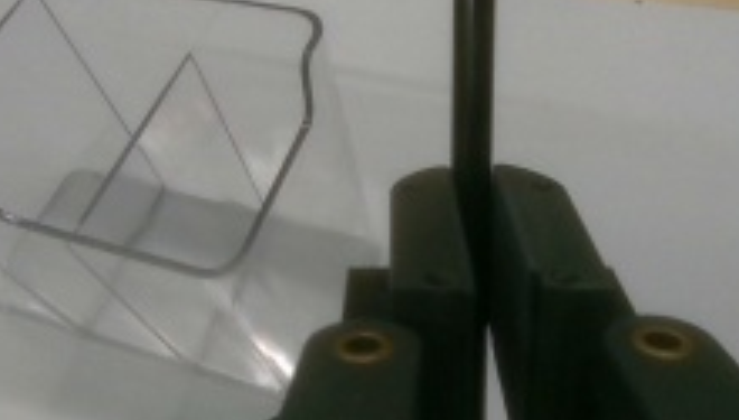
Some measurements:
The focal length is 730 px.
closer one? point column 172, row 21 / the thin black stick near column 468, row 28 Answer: thin black stick near column 468, row 28
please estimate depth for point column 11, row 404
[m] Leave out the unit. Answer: 0.236
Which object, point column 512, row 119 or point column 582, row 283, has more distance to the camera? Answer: point column 512, row 119
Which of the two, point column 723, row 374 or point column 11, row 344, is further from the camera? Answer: point column 11, row 344
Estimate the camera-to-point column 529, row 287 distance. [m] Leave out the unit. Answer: 0.075
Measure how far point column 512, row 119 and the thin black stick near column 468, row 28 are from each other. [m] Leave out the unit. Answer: 0.176
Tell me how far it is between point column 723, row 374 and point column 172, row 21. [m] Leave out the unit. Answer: 0.156
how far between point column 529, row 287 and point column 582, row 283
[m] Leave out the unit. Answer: 0.005
